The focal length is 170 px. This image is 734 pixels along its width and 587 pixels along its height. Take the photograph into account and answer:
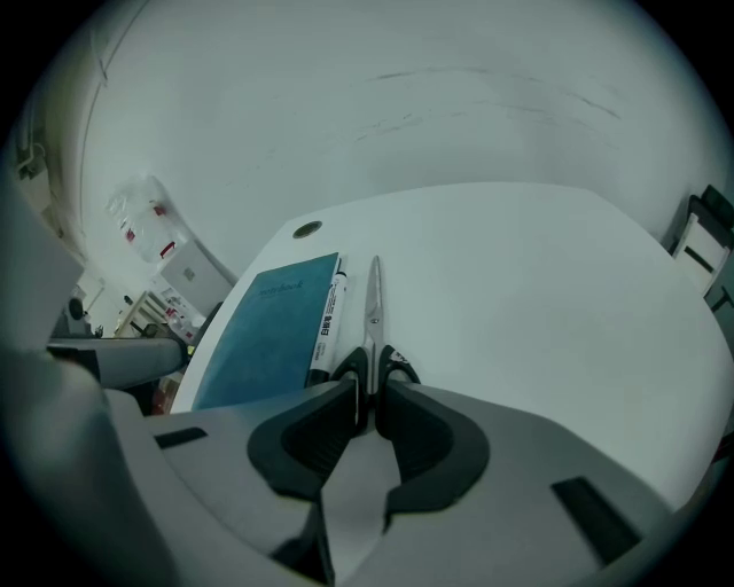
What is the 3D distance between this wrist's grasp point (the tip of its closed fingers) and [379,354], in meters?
0.029

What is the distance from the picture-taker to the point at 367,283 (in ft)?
0.622

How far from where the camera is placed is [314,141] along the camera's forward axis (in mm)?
436

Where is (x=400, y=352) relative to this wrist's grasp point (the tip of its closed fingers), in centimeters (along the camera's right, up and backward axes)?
(3.1, 0.8, -2.2)

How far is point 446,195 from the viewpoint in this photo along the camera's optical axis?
0.305m

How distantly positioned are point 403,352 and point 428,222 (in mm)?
203

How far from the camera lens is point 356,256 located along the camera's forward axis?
231 millimetres

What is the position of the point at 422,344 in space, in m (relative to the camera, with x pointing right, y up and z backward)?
(0.041, -0.039, -0.129)

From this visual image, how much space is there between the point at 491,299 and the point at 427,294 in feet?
0.194

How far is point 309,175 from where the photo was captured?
20.42 inches

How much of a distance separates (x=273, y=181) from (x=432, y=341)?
73.1cm

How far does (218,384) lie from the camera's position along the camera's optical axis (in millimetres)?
126

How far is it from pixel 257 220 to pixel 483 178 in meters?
0.895

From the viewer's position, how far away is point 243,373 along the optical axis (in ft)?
0.427

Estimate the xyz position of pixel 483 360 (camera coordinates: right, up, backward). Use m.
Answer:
(0.082, -0.048, -0.107)

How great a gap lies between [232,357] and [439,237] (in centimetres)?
28.1

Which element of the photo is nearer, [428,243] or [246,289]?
[428,243]

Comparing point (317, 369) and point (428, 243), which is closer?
point (317, 369)

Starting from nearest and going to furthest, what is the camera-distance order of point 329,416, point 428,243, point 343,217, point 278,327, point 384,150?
point 329,416
point 278,327
point 428,243
point 343,217
point 384,150

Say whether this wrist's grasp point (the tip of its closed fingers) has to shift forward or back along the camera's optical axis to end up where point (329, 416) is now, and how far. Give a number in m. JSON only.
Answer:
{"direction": "back", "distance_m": 0.036}

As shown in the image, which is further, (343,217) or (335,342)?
(343,217)

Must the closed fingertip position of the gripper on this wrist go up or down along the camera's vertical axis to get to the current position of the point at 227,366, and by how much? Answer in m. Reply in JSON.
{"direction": "down", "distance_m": 0.020}

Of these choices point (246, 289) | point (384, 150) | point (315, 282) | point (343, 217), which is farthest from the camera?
point (384, 150)

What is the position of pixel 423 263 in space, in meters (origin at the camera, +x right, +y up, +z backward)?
(0.061, 0.035, -0.189)

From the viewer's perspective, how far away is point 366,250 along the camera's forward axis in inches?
9.22

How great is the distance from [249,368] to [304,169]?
2.072 feet

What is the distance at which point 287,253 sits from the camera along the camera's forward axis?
296 mm
